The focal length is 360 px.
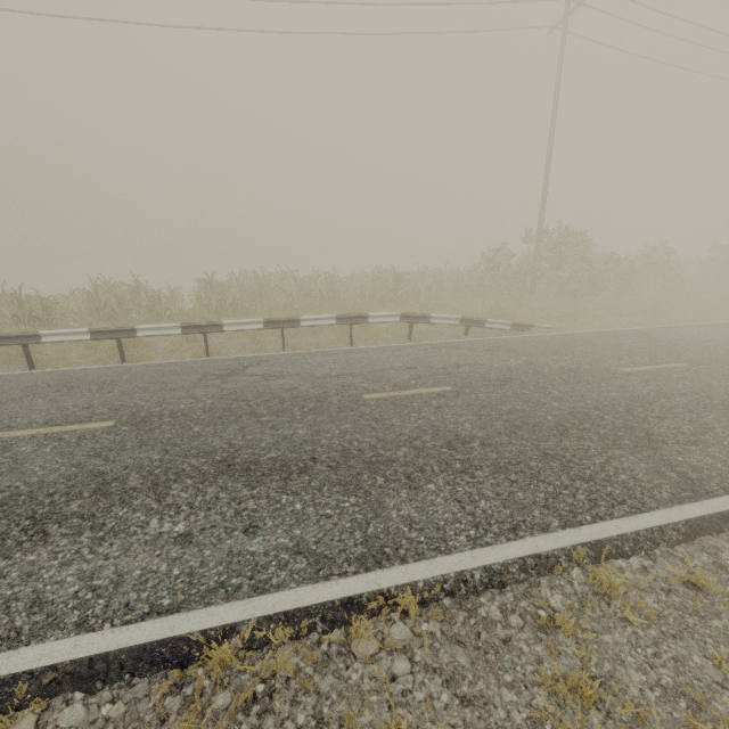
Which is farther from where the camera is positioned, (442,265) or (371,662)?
(442,265)

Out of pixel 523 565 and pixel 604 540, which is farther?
pixel 604 540

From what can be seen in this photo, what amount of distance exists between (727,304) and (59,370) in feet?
80.8

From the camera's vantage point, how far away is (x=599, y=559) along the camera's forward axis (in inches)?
142

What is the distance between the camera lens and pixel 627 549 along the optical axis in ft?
12.1

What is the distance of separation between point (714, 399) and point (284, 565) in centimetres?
795

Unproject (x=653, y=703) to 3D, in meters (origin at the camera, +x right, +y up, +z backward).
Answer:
(1.96, -2.30, -2.48)

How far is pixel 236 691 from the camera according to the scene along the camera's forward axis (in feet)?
8.49

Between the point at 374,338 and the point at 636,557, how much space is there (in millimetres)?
8643

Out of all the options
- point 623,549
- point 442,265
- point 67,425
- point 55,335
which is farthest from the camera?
point 442,265

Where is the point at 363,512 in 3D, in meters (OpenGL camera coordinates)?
(-0.01, -1.63, -4.02)

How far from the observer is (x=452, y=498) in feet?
13.9

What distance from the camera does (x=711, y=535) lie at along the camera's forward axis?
3.90m

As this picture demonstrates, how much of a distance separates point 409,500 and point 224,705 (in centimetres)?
237

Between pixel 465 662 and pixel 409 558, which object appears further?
pixel 409 558

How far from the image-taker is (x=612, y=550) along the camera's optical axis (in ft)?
12.0

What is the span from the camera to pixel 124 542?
11.9ft

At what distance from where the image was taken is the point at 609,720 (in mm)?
2449

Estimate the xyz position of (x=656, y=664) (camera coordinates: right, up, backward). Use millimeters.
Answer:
(2218, -2279, -2768)

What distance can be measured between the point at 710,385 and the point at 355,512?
25.5 feet

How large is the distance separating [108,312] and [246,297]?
5.08 m

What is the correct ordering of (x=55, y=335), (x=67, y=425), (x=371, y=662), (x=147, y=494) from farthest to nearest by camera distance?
(x=55, y=335), (x=67, y=425), (x=147, y=494), (x=371, y=662)
